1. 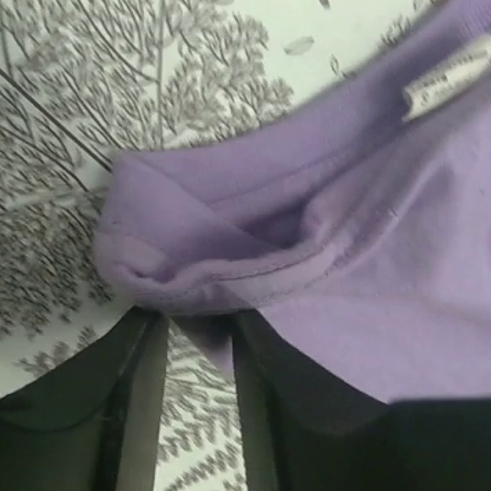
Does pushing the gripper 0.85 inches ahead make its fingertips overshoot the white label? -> No.
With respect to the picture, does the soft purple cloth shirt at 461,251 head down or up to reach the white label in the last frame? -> Up.
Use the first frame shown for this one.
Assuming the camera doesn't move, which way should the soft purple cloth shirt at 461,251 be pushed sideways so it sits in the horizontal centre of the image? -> Left.
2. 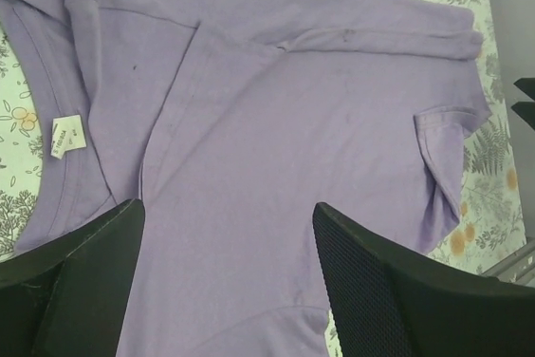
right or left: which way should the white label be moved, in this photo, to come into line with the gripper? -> Right.
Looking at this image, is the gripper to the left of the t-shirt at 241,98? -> Yes.
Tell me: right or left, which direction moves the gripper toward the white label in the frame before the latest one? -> Right.
